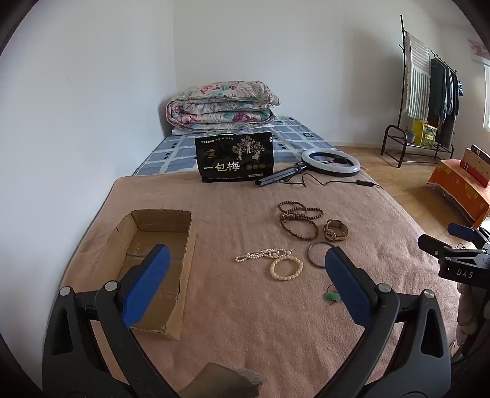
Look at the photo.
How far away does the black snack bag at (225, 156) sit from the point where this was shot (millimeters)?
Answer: 573 millimetres
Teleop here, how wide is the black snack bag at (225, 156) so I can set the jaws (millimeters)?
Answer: 148 millimetres
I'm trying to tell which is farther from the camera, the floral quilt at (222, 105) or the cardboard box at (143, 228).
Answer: the floral quilt
